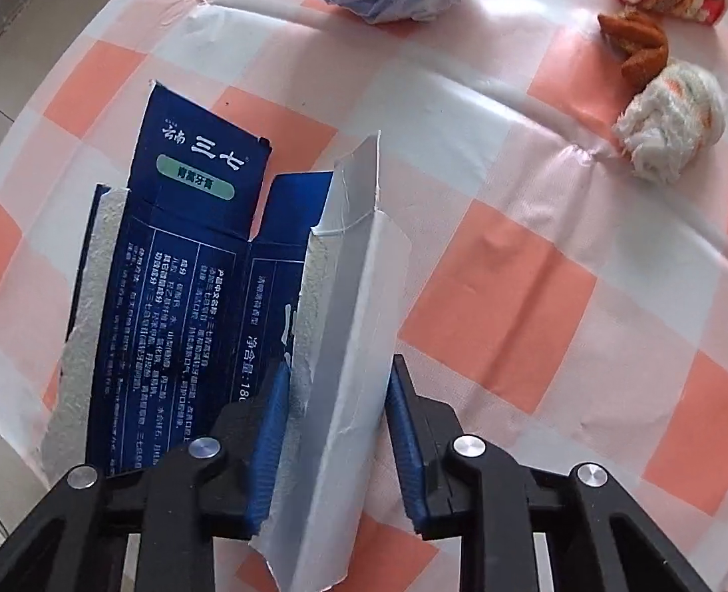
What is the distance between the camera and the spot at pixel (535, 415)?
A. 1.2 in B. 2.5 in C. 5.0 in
C. 5.0 in
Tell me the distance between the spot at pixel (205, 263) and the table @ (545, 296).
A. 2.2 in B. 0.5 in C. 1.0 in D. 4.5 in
D. 4.5 in
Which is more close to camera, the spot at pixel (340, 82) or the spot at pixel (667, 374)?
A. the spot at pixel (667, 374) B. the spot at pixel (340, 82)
A. the spot at pixel (667, 374)
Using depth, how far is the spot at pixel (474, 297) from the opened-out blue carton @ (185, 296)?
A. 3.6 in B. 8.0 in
A. 3.6 in
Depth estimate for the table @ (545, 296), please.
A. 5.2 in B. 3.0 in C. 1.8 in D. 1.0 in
A. 5.2 in
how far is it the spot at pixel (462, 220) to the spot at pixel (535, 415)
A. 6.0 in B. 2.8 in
B. 2.8 in
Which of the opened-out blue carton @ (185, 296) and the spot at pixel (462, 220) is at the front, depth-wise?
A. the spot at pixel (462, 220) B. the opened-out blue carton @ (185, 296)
B. the opened-out blue carton @ (185, 296)
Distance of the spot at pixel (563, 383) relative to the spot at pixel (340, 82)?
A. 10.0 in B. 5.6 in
B. 5.6 in
